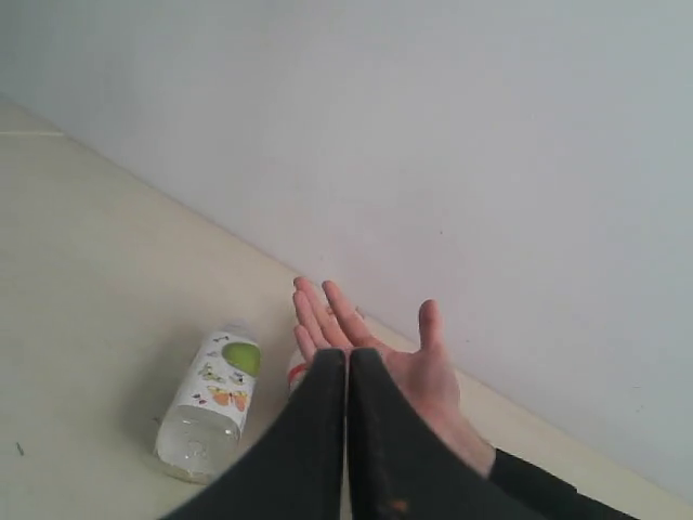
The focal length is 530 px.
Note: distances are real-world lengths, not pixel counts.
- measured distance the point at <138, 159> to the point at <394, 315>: 53 cm
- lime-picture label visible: yes
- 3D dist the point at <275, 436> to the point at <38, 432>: 43 cm
